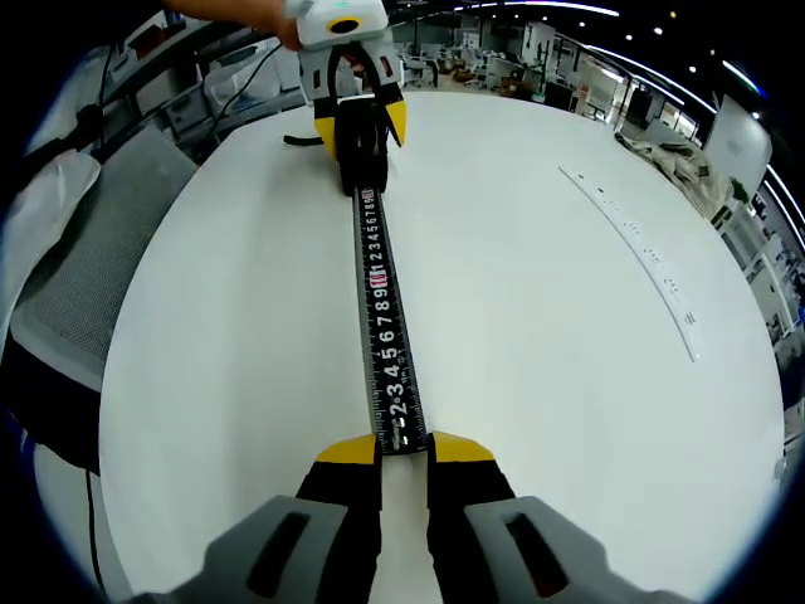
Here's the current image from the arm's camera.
Q: For a two-finger grasp, how wide is the tape measure?
A: Roughly 24 millimeters.
